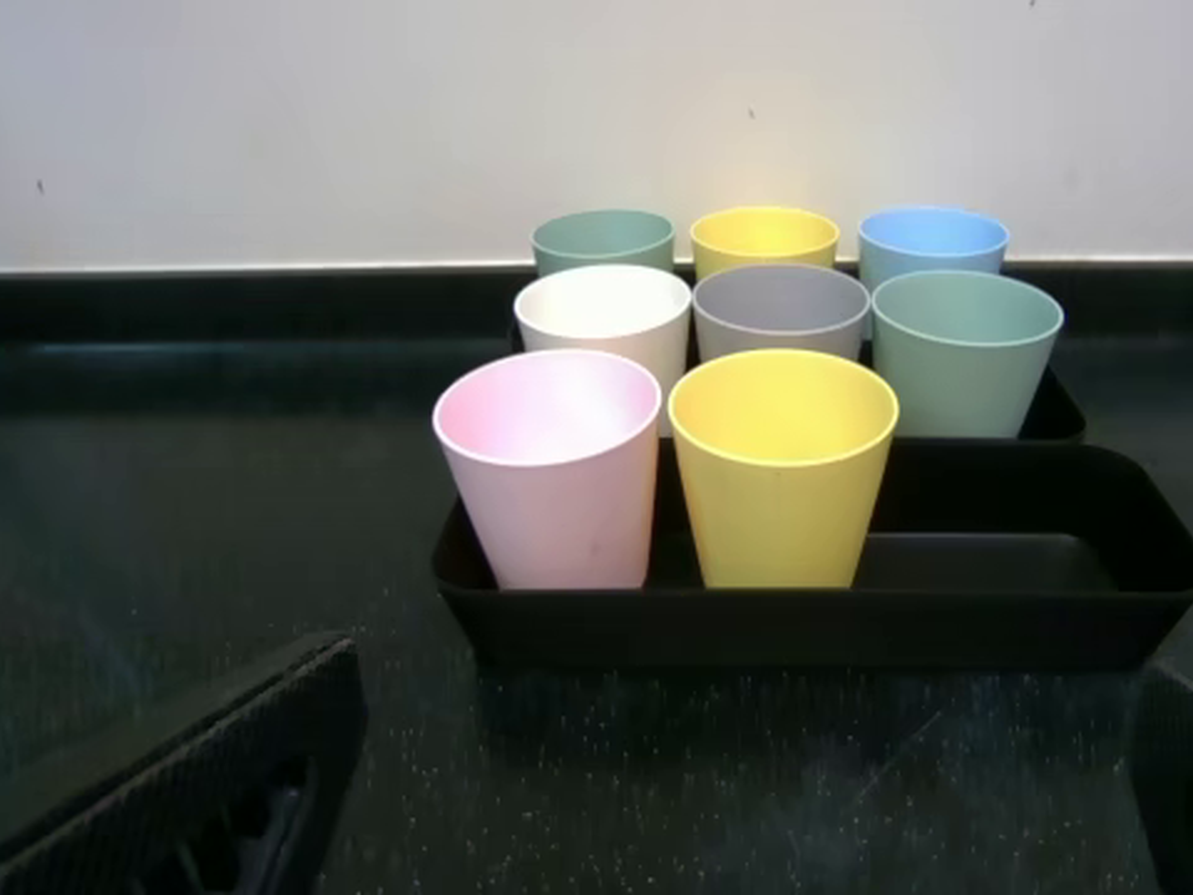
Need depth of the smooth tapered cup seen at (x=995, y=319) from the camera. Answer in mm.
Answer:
about 354 mm
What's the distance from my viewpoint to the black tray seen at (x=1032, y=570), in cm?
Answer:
about 32.3 cm
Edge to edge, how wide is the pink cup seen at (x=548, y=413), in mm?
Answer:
about 66 mm
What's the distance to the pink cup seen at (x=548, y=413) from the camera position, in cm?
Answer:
about 29.9 cm
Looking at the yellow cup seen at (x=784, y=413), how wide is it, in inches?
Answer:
about 2.5 in
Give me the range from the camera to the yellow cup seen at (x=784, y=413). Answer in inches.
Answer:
about 11.9 in
